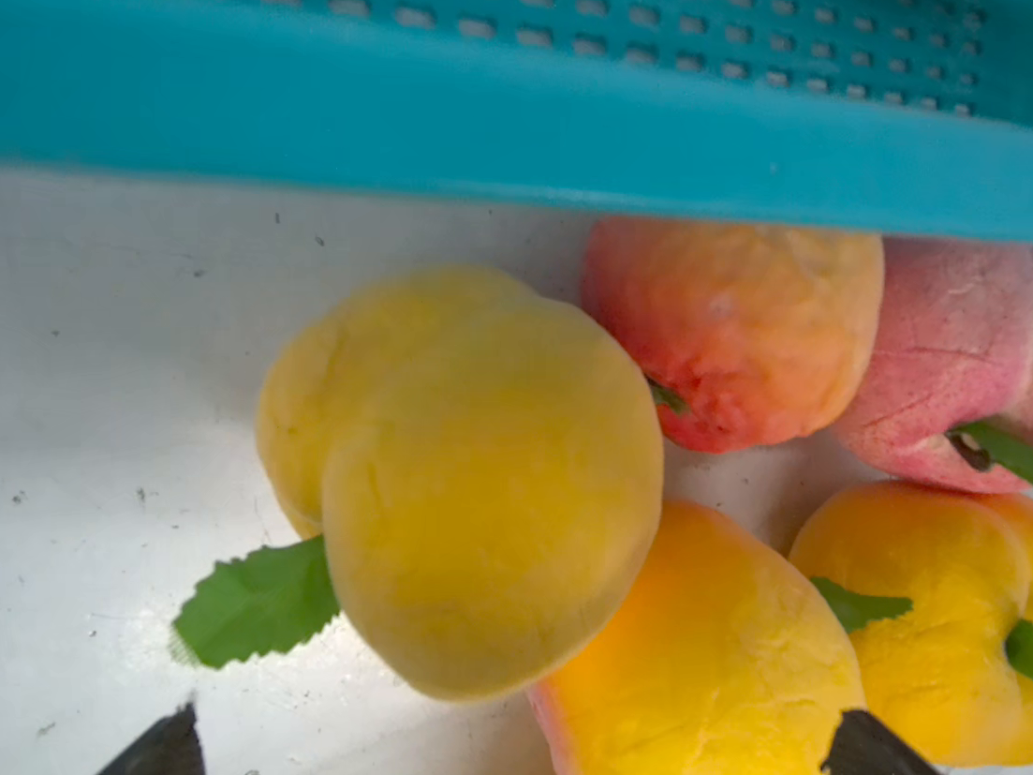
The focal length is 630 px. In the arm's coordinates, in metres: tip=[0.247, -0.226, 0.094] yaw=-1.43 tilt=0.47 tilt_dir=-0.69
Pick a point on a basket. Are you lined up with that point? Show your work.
Basket: pixel (252, 100)
Going straight down, the gripper lands at: (483, 715)
Gap right in the picture ~ -0.029 m
Gap up in the picture ~ 0.078 m
Picture right, in the arm's axes = (cos(yaw), sin(yaw)) = (cos(-1.43), sin(-1.43)) = (0.140, -0.990)
Picture up, in the arm's axes = (-sin(yaw), cos(yaw)) = (0.990, 0.140)
Move = gap right * picture right + gap up * picture up = -0.029 * (0.140, -0.990) + 0.078 * (0.990, 0.140) = (0.073, 0.040) m
New position = tip + move = (0.247, -0.226) + (0.073, 0.040) = (0.320, -0.186) m
Length of the move = sqrt(0.073**2 + 0.040**2) = 0.083 m
Lined up (within 0.02 m)? 0.083 >= 0.02, so no
